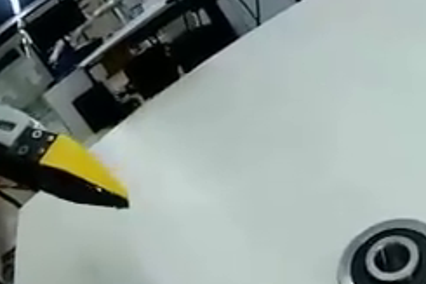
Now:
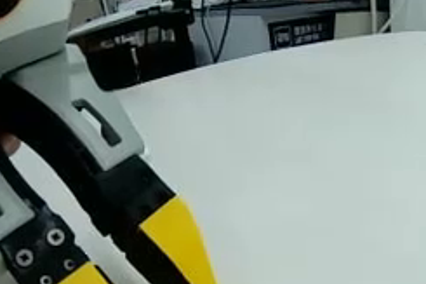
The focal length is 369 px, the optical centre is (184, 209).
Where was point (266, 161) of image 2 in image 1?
[358, 89]
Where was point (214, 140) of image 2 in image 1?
[298, 88]
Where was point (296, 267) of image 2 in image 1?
out of view
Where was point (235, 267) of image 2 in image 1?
[379, 188]
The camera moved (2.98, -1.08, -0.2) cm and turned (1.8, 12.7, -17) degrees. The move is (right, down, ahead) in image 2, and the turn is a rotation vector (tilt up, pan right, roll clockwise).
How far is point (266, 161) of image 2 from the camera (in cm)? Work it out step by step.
Same point in image 1: (358, 89)
Lens distortion: too large to triangulate
Depth by eye ≈ 26.8 cm
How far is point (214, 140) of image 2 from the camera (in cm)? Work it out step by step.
Same point in image 1: (298, 88)
Lens distortion: too large to triangulate
Depth by eye ≈ 31.6 cm
